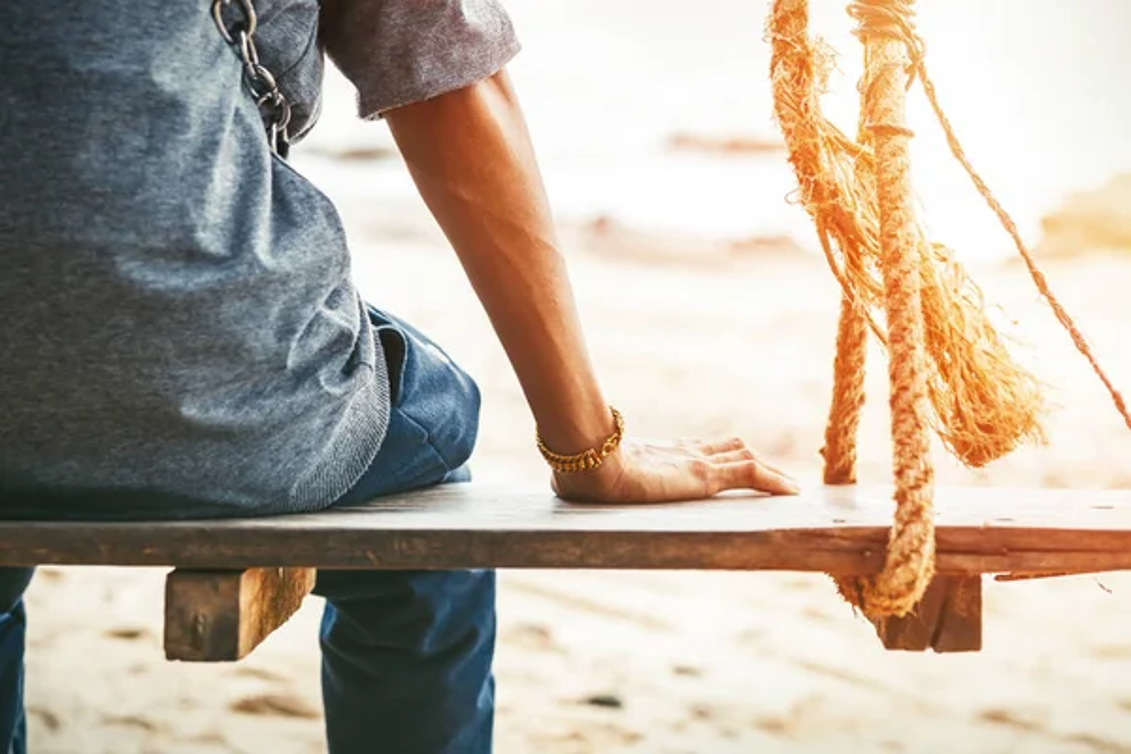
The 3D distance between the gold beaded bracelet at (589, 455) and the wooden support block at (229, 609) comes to 0.3 m.
